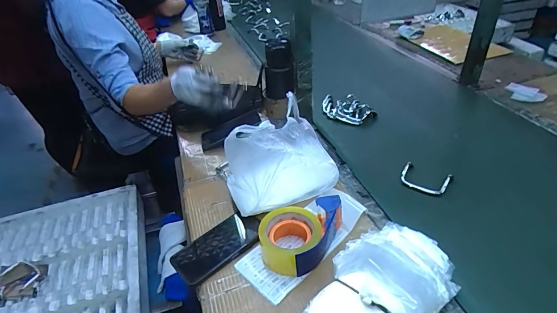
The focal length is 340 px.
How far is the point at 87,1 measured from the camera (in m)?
0.917

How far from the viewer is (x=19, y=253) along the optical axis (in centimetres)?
85.4

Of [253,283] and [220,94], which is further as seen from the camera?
[220,94]

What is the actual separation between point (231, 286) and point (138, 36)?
853 mm

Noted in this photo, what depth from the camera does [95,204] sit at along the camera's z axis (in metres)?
1.012

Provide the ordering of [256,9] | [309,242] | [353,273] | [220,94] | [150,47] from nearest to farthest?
[353,273], [309,242], [220,94], [150,47], [256,9]

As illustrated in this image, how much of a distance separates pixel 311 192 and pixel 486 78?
0.737 meters

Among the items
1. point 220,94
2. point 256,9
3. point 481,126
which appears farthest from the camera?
point 256,9

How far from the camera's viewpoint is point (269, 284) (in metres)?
0.533

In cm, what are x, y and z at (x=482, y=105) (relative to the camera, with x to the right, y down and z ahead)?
(55.6, -14.0, 92.1)

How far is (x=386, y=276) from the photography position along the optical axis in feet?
1.485

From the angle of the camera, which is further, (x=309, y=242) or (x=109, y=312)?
(x=109, y=312)

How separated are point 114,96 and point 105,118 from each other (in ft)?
0.741

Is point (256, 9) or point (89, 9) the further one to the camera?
point (256, 9)

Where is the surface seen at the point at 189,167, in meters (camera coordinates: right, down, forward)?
(-0.216, 0.027, 0.816)

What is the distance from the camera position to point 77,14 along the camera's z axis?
87.5 cm

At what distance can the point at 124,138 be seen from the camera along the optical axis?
45.36 inches

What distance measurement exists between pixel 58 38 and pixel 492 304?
3.925 feet

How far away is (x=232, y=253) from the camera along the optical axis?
1.890 feet

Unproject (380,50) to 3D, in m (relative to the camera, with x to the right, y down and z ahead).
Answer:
(0.396, -0.409, 1.306)

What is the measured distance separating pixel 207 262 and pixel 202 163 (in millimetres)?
311

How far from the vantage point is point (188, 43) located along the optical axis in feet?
4.397

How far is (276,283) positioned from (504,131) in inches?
26.92
